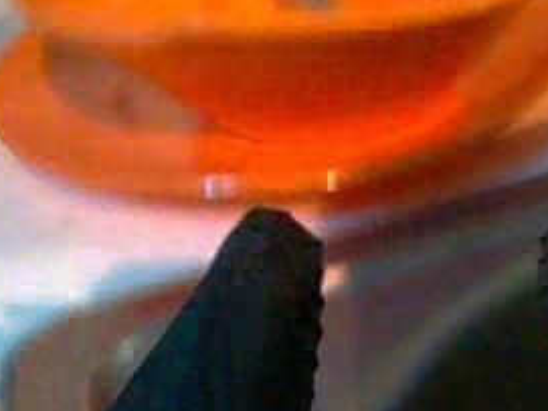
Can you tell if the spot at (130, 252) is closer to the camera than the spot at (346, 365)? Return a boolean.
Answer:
False
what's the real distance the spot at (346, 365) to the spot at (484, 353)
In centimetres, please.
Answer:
roughly 3.6 cm
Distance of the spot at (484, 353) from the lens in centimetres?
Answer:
I'd say 19.0 cm.
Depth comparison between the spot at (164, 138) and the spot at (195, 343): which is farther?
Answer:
The spot at (164, 138), by depth.
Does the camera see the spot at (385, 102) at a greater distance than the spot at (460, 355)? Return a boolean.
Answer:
True
